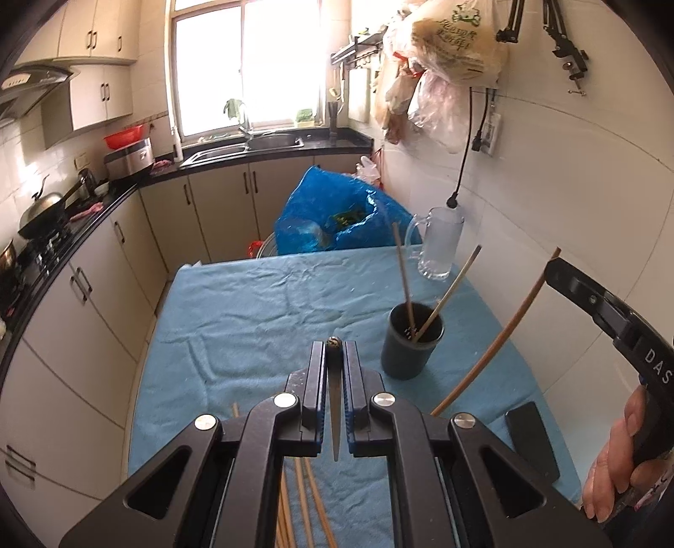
Prompt: What depth would a depth sensor at the camera report for the blue cloth at (x=261, y=304) in cm?
Response: 50.8 cm

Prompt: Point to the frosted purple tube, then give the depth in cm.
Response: No frosted purple tube in this image

